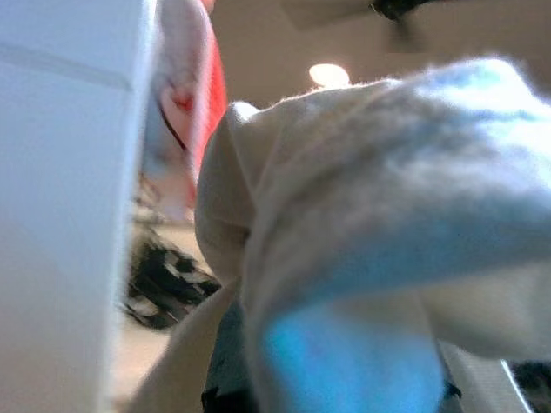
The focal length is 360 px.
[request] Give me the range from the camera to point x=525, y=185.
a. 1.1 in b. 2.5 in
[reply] b
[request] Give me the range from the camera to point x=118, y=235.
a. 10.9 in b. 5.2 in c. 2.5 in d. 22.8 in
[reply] a
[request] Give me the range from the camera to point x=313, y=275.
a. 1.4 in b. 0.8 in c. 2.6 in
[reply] c
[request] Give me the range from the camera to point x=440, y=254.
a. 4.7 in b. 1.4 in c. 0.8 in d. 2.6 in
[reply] d
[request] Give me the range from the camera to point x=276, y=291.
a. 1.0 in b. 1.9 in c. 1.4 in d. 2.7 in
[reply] d
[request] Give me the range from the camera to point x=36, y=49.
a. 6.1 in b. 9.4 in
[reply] b
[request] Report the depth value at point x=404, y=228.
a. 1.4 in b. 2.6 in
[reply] b
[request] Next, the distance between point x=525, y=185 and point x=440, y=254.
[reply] 0.8 in.
